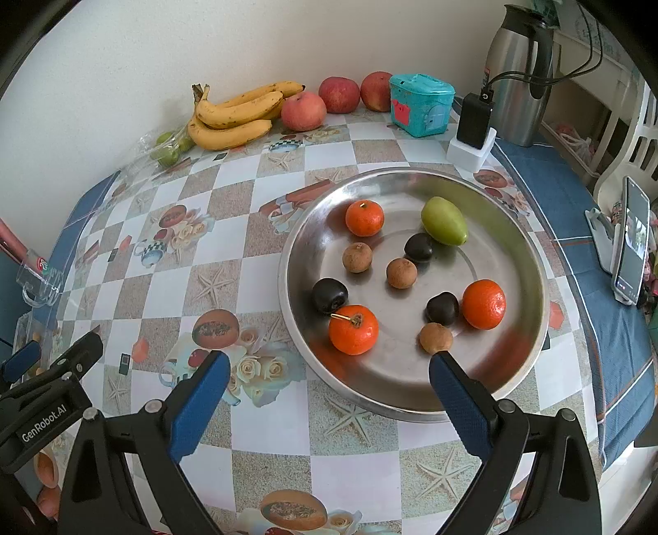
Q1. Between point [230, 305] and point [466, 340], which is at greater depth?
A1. point [230, 305]

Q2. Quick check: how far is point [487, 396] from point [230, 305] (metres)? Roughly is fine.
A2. ~0.22 meters

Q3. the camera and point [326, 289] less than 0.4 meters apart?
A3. yes

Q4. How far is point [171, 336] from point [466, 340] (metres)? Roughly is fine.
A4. ~0.28 meters

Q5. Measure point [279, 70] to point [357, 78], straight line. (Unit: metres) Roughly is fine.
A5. ~0.15 meters

